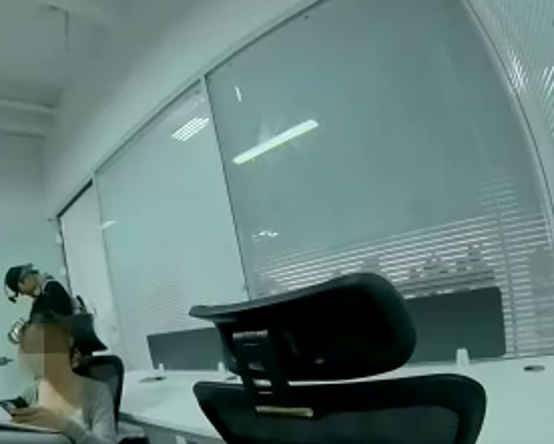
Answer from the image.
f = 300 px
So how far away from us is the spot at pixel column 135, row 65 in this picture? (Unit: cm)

About 212.4 cm

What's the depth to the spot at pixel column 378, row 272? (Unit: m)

About 1.145 m

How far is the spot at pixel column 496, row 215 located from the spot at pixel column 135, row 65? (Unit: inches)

About 93.8 in

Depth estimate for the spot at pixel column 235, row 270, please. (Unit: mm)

About 1494 mm

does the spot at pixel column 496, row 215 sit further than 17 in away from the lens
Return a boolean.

True

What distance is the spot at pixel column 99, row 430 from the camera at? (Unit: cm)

About 79.4 cm

